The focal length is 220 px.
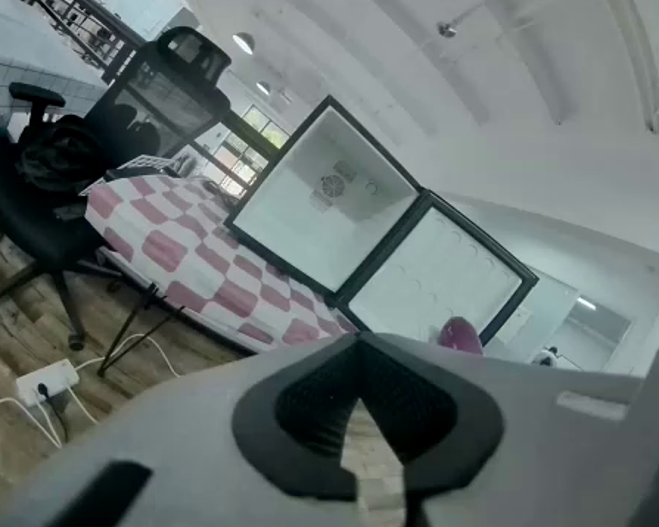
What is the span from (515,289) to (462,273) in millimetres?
166

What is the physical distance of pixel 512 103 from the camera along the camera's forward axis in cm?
190.0

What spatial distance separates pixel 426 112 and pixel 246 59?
12.633 feet

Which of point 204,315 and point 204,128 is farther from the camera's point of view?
point 204,128

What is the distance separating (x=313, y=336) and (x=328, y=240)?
0.435m

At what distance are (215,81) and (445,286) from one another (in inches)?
44.27

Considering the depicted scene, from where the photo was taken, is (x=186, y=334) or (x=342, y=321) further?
(x=186, y=334)

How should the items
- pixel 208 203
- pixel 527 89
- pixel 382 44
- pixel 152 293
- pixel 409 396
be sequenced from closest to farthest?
pixel 409 396
pixel 208 203
pixel 152 293
pixel 527 89
pixel 382 44

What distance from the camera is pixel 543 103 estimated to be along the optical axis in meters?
1.529

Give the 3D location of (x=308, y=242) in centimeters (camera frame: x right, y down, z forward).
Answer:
(-8.3, -8.4, 88.9)

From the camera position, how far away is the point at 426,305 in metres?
0.620

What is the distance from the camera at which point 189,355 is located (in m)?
1.033

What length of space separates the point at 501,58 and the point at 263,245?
3.189m

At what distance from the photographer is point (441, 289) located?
1.987 feet

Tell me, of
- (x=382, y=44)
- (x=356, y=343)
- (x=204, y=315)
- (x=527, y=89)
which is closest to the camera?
(x=356, y=343)

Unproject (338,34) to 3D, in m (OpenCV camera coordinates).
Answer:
(0.061, -3.734, 2.520)

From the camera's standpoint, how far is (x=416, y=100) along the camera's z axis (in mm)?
3121

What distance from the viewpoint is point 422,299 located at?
0.625 metres

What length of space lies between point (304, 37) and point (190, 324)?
454.9 centimetres

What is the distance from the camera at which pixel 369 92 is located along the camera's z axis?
3.219m

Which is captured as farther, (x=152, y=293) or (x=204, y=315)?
(x=152, y=293)

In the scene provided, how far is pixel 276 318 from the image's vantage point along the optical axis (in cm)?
52.2

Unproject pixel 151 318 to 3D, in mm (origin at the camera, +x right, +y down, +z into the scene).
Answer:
(-910, 308, 997)
